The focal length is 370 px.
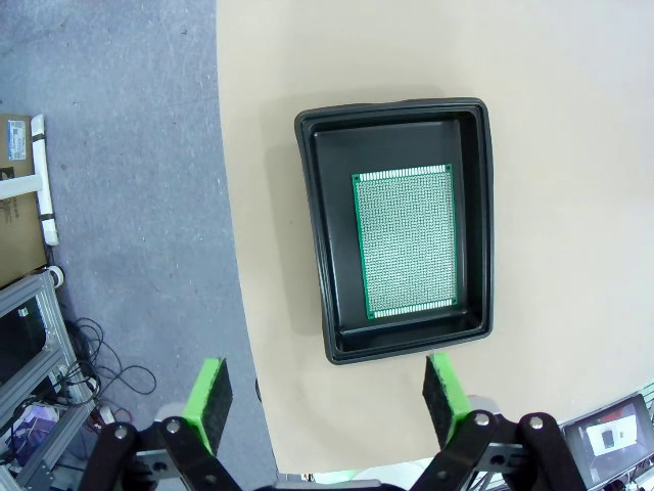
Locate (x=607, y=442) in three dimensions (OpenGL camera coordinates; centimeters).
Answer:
(56.3, -38.6, -50.5)

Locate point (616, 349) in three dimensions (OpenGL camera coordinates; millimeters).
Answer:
(360, -124, -343)

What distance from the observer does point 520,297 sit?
312 mm

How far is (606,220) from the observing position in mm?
297

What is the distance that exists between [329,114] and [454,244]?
0.147 m

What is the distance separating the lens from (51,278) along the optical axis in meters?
1.087

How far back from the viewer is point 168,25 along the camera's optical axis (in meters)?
0.976

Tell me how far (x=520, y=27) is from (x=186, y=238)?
44.74 inches

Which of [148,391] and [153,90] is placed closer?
[153,90]

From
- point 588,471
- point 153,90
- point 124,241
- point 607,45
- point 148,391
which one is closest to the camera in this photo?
point 607,45

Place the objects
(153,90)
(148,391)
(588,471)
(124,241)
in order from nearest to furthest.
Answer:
1. (588,471)
2. (153,90)
3. (124,241)
4. (148,391)

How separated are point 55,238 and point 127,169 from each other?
1.357ft

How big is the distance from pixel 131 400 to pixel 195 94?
125.9 cm

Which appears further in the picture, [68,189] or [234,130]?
[68,189]

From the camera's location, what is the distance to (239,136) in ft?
0.859

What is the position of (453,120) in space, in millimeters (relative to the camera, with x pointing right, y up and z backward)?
(97, 99, -259)

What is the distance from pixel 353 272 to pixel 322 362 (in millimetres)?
89

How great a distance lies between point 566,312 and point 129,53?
1.348 metres

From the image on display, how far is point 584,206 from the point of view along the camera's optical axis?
0.957 ft

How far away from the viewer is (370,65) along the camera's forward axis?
253 millimetres

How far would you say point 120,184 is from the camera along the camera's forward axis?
43.63 inches

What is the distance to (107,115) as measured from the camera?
40.99 inches
